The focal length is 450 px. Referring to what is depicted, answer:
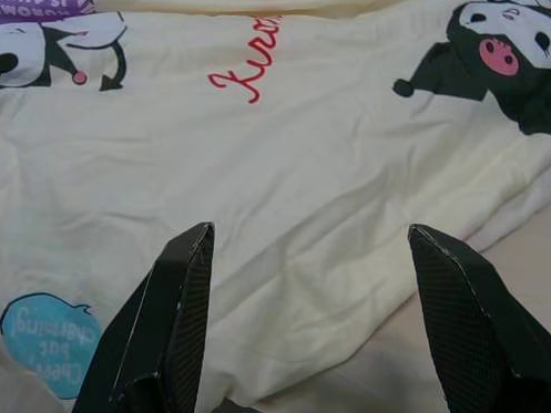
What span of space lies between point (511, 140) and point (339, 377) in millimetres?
214

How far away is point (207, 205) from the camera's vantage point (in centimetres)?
29.6

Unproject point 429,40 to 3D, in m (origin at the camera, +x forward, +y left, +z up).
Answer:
(0.384, -0.132, 0.142)

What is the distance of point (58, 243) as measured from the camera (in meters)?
0.301

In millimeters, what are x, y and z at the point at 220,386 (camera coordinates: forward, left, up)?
(283, 33, -109)

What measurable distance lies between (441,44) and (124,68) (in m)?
0.263

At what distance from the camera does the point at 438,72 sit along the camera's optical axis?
14.21 inches

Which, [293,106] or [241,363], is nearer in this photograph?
[241,363]

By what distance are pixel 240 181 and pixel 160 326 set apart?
0.756ft

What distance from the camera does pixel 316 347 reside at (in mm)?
279

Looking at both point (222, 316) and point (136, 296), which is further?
point (222, 316)

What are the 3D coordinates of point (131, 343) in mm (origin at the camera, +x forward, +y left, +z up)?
(74, 23, -22)

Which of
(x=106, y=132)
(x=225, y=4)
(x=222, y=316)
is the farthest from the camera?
(x=225, y=4)

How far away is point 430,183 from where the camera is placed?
1.039 feet

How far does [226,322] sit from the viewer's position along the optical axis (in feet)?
0.919

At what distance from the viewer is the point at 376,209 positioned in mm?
304

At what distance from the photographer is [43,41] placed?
1.198ft

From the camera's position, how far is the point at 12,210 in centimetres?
31.3

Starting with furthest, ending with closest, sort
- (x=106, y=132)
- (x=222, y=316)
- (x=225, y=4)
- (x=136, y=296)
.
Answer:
1. (x=225, y=4)
2. (x=106, y=132)
3. (x=222, y=316)
4. (x=136, y=296)

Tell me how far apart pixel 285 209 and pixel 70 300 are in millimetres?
151

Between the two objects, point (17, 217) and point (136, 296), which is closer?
point (136, 296)

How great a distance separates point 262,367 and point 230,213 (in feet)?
0.315

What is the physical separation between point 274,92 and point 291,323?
0.171 meters
